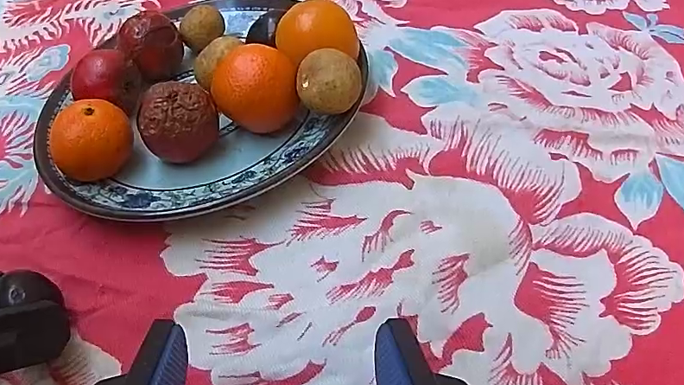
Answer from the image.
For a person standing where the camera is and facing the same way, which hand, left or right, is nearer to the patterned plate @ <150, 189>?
left
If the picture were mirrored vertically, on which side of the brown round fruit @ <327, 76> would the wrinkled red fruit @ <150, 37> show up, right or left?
left
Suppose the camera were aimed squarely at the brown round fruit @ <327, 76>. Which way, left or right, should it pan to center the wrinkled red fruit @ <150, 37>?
left
